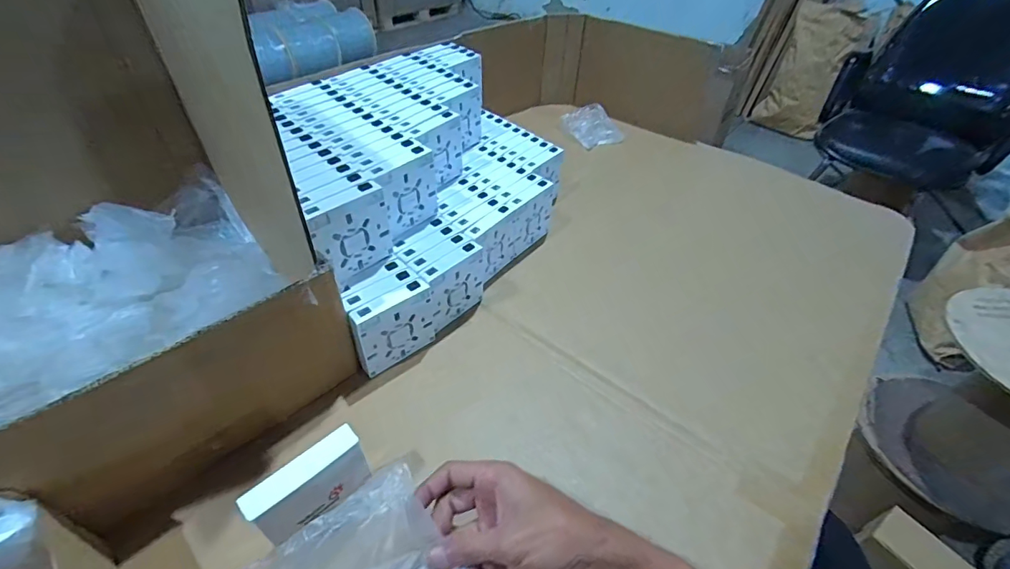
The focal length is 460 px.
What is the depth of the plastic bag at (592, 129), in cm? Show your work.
Edge pixels: (561, 116), (623, 138)
Real span ≈ 13.6 cm
Span in pixels = sqrt((623 - 561)^2 + (138 - 116)^2) = 66 px
Depth = focal length * real span / span in pixels = 460 * 13.6 / 66 = 94.8 cm
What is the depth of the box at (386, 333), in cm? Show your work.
Edge pixels: (355, 346), (433, 306)
Real span ≈ 9.4 cm
Span in pixels = sqrt((433 - 355)^2 + (346 - 306)^2) = 88 px
Depth = focal length * real span / span in pixels = 460 * 9.4 / 88 = 49.1 cm
